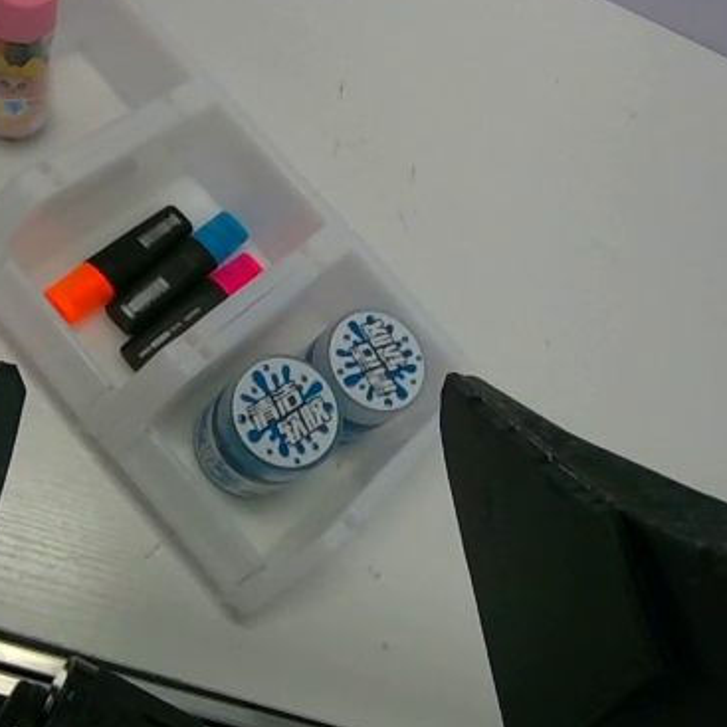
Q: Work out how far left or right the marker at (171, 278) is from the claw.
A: Left 48 mm
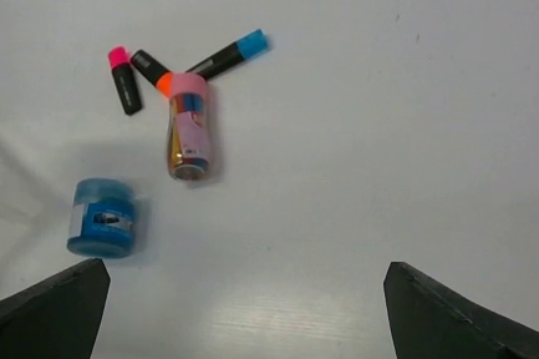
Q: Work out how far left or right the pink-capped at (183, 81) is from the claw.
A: Left 85 mm
